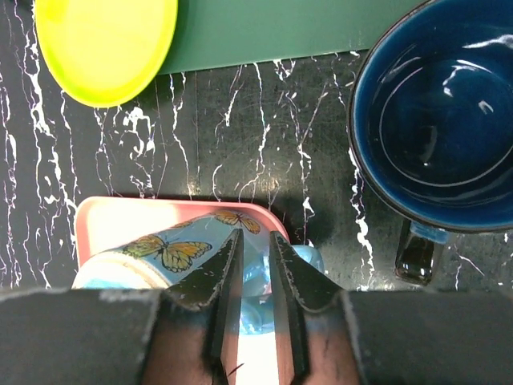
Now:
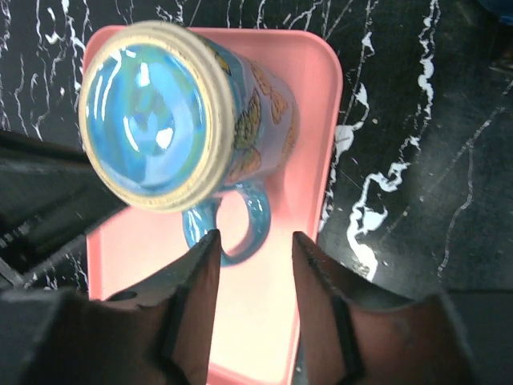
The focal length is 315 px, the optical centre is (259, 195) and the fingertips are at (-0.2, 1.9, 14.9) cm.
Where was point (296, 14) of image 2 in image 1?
[244, 183]
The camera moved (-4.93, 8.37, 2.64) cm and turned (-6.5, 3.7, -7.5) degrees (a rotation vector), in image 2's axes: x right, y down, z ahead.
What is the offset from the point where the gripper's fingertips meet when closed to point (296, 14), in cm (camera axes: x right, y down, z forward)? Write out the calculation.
In image 1: (244, 183)
Lens distortion: small
With the camera's turn undone = (244, 183) rotated by (6.5, -3.7, 7.5) degrees = (227, 144)
Parallax in y = 144 - 14 = 130 px
Pixels from centre = 144 - 195 = -51 px
Depth = (focal length * move down - pixels from centre * move ahead) / parallax = (315 * 8.37 - (-51) * 2.64) / 130 = (2636.55 - (-134.64)) / 130 = 2771.19 / 130 = 21.3 cm
Right of the camera = (x - centre x) * depth / focal length = (296 - 259) * 21.3 / 315 = 2.5 cm
Down from the camera = (y - centre y) * depth / focal length = (14 - 195) * 21.3 / 315 = -12.2 cm
Offset = (right, down, depth) - fingertips = (2.5, -12.2, 21.3) - (-0.2, 1.9, 14.9) = (2.7, -14.1, 6.4) cm
Is that point where the fingertips would close? no
